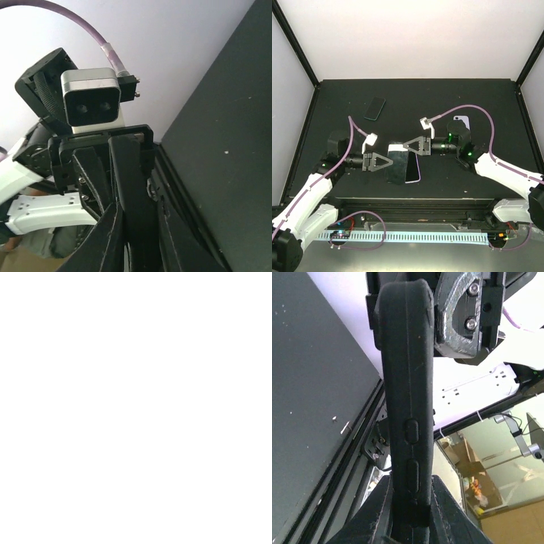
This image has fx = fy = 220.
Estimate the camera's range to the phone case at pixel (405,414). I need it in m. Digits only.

0.060

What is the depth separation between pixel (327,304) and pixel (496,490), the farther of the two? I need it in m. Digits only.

2.940

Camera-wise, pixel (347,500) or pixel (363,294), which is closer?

pixel (347,500)

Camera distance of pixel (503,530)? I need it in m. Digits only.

3.474

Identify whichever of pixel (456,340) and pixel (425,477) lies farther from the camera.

pixel (456,340)

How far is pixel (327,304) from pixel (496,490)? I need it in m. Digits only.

3.749

